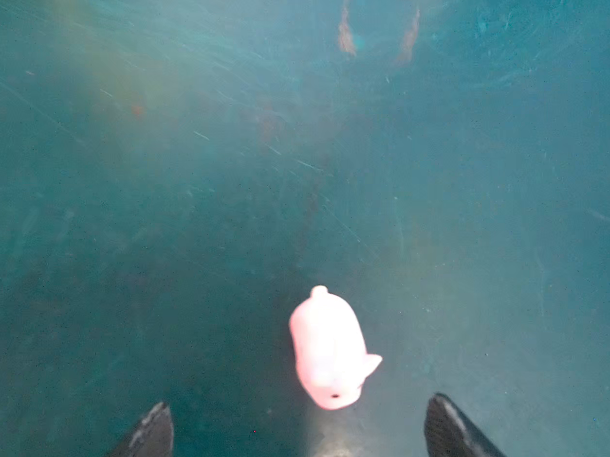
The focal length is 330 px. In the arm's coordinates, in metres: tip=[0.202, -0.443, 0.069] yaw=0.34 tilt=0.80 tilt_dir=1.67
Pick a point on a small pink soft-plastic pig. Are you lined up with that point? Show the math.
Small pink soft-plastic pig: pixel (337, 362)
Going straight down, the gripper lands at: (266, 379)
Error right in the image ≈ 0.026 m
Error up in the image ≈ 0.008 m
Image right, in the arm's axes = (cos(yaw), sin(yaw)) = (cos(0.34), sin(0.34)) = (0.943, 0.333)
Image up, in the arm's axes = (-sin(yaw), cos(yaw)) = (-0.333, 0.943)
Move = error right * image right + error up * image up = 0.026 * (0.943, 0.333) + 0.008 * (-0.333, 0.943) = (0.022, 0.016) m
Target = tip + move = (0.202, -0.443) + (0.022, 0.016) = (0.224, -0.427) m
Length of the move = sqrt(0.022^2 + 0.016^2) = 0.027 m
Lined up (within 0.02 m)? 0.027 >= 0.02, so no
